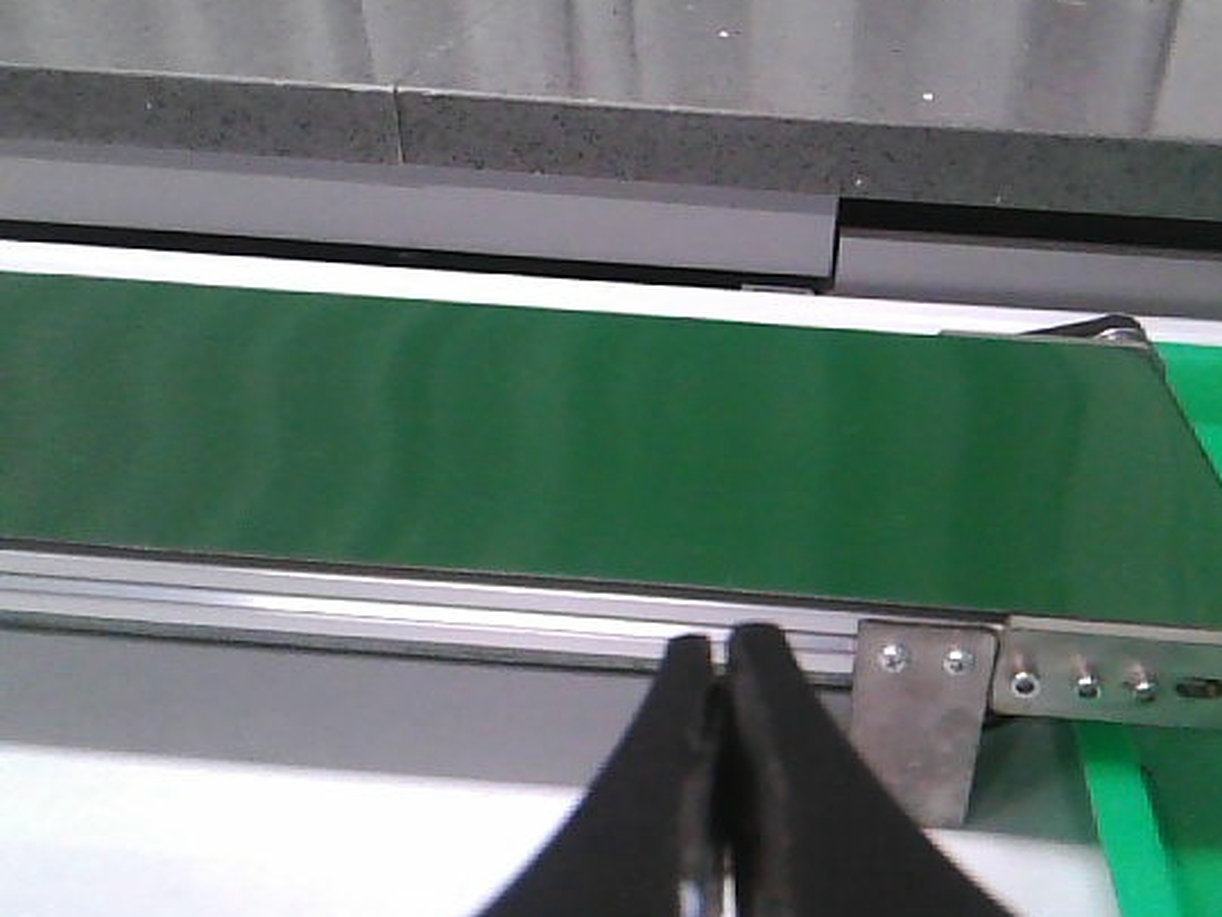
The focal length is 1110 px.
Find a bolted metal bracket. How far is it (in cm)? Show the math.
Pixel: (922, 673)
Edges: (851, 712), (981, 730)
Span in the image = √((981 - 851)² + (730 - 712)²) = 131 px
Real span ≈ 3.3 cm
Depth = focal length · real span / span in the image = 1110 · 3.3 / 131 = 28.0 cm
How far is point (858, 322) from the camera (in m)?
0.562
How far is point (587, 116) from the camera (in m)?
0.535
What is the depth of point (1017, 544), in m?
0.293
